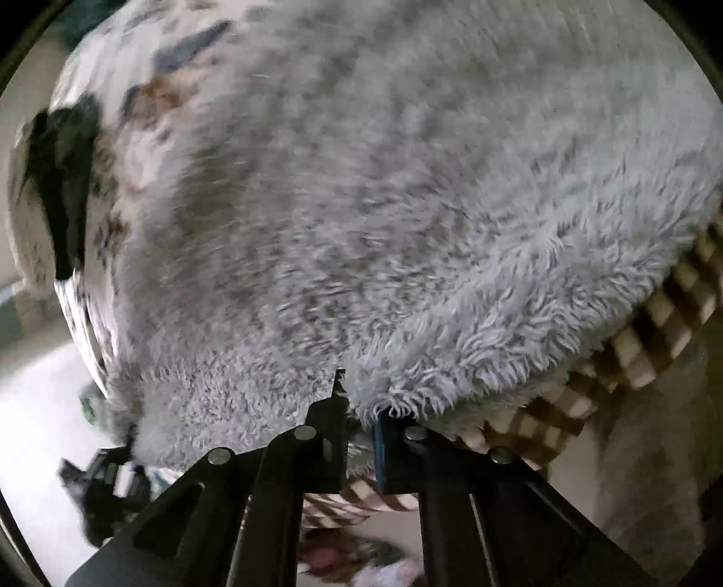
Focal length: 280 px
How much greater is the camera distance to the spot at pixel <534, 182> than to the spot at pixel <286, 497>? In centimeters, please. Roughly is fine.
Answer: ~2 cm
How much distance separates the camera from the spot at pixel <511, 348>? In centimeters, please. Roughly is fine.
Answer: ~7 cm
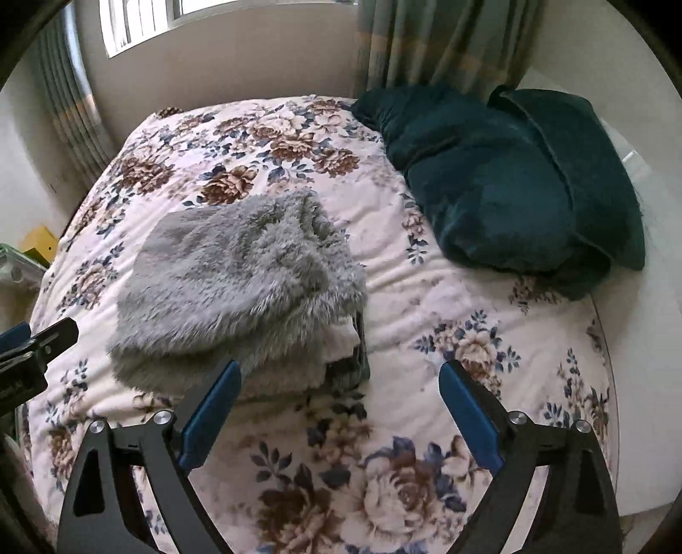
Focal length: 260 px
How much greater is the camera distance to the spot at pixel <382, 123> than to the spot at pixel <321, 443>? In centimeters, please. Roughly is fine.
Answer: ~39 cm
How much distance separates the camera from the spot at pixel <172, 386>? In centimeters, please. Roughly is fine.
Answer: ~19 cm
